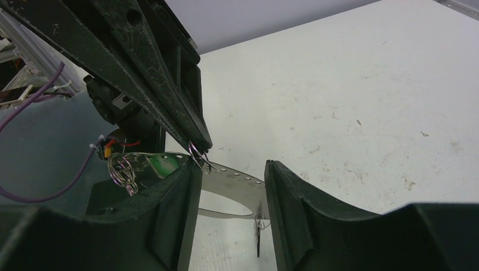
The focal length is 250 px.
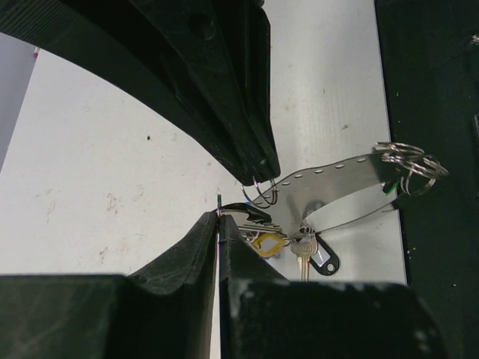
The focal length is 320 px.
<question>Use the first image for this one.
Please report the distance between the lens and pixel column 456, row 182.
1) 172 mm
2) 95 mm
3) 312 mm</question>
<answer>3</answer>
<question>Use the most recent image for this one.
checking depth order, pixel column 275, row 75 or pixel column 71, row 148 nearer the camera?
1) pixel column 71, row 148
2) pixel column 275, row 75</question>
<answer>2</answer>
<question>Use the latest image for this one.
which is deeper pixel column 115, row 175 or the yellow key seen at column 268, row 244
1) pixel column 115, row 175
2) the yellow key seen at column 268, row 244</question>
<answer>1</answer>
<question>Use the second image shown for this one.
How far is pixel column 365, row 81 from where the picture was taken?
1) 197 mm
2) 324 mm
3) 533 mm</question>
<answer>2</answer>
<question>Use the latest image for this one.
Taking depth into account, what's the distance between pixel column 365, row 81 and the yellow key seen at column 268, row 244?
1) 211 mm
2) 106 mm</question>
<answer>1</answer>
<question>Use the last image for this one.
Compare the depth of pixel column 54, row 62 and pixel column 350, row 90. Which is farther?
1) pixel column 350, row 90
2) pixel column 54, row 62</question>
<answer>2</answer>
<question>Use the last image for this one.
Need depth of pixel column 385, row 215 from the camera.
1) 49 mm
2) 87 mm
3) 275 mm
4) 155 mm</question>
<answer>3</answer>
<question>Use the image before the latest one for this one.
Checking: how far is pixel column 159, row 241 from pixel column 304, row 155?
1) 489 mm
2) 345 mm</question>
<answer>2</answer>
